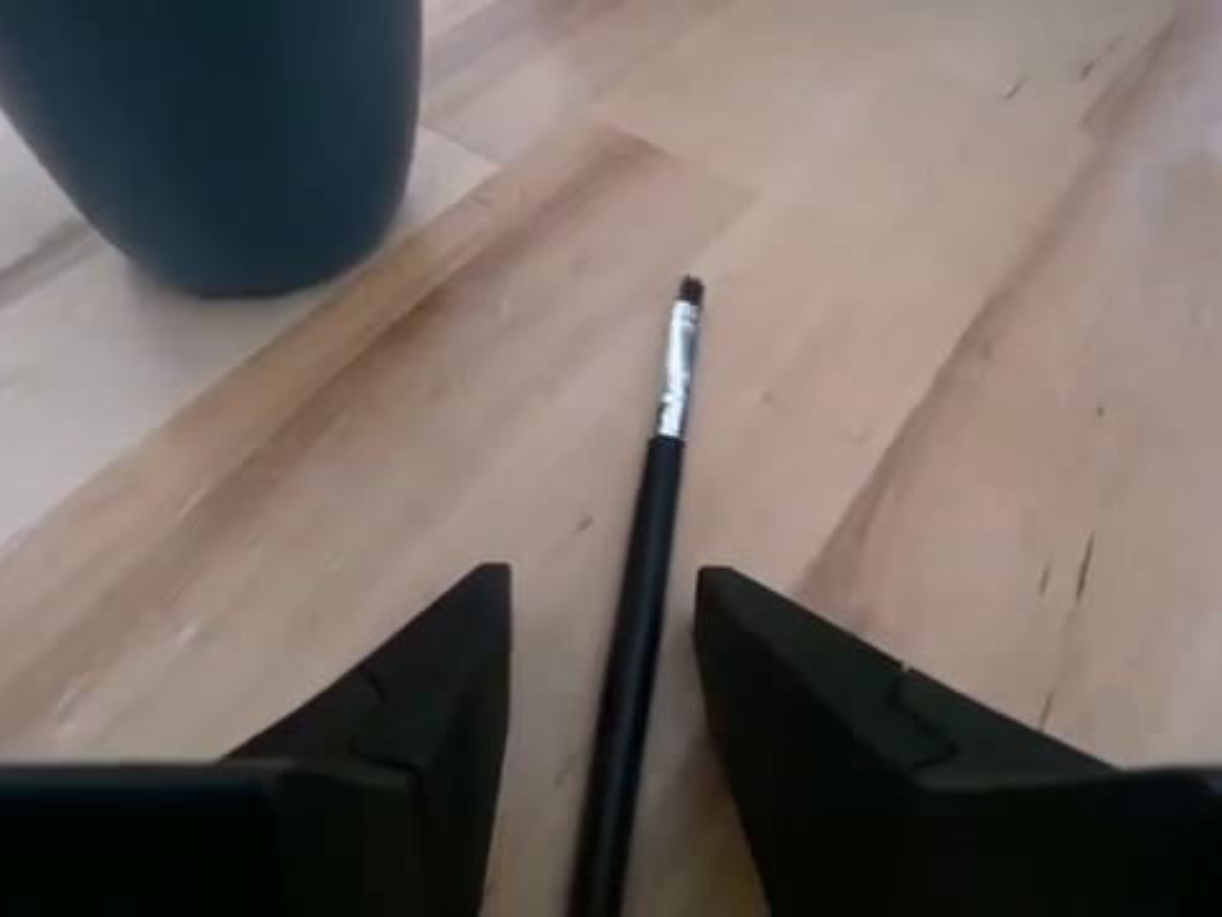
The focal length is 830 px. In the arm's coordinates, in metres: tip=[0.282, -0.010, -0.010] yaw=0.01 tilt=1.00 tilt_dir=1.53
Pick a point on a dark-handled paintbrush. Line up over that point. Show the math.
Dark-handled paintbrush: at (642, 533)
Spot straight below the gripper: (608, 614)
Error right in the image: about 0.005 m
Error up in the image: about 0.012 m
Image right, in the arm's axes = (cos(yaw), sin(yaw)) = (cos(0.01), sin(0.01)) = (1.000, 0.010)
Image up, in the arm's axes = (-sin(yaw), cos(yaw)) = (-0.010, 1.000)
Move = error right * image right + error up * image up = 0.005 * (1.000, 0.010) + 0.012 * (-0.010, 1.000) = (0.005, 0.012) m
New position = tip + move = (0.282, -0.010) + (0.005, 0.012) = (0.287, 0.002) m
Distance to move = sqrt(0.005^2 + 0.012^2) = 0.013 m
Lined up to begin with (within 0.02 m)? 0.013 < 0.02, so yes
